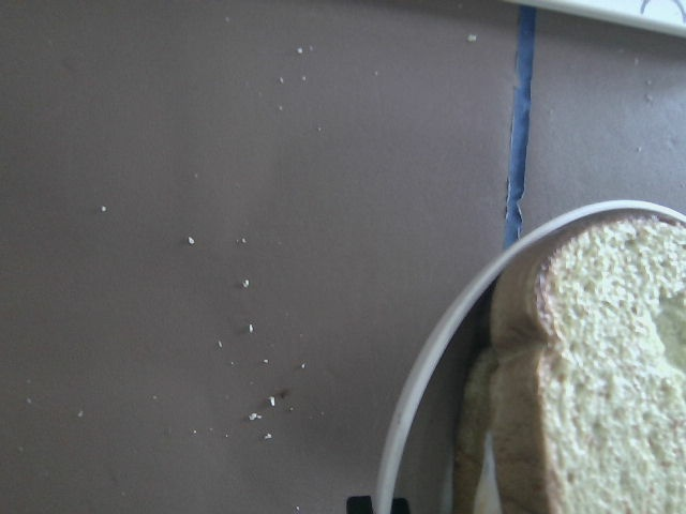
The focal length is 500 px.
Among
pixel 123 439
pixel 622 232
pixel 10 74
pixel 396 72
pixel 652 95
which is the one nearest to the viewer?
pixel 622 232

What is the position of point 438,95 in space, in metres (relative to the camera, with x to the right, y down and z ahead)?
(0.044, -0.076, 0.230)

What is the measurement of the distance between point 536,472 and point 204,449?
0.453 feet

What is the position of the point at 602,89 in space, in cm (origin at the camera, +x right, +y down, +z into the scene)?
(13.4, -8.8, 25.7)

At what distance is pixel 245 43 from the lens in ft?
0.67

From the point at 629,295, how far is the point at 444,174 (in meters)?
0.11

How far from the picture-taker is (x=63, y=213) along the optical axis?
18.9 cm

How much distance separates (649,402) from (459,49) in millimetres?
169

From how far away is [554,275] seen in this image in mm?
134

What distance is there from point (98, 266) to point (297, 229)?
80 millimetres

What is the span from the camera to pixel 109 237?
0.636 ft

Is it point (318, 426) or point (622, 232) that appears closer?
point (622, 232)

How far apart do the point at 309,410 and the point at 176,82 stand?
14.8 centimetres

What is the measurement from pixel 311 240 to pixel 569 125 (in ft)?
0.48

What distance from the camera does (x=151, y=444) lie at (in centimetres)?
20.3

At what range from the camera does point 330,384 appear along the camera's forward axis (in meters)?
0.22

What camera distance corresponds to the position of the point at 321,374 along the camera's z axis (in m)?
0.22

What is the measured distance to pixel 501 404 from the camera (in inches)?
5.53

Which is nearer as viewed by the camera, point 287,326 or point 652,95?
point 287,326

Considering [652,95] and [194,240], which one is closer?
[194,240]

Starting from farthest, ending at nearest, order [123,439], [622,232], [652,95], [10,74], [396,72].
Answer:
[652,95] → [396,72] → [123,439] → [10,74] → [622,232]

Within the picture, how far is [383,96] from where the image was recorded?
8.76 inches

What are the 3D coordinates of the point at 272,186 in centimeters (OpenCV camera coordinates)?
(-3.0, -3.1, 21.1)
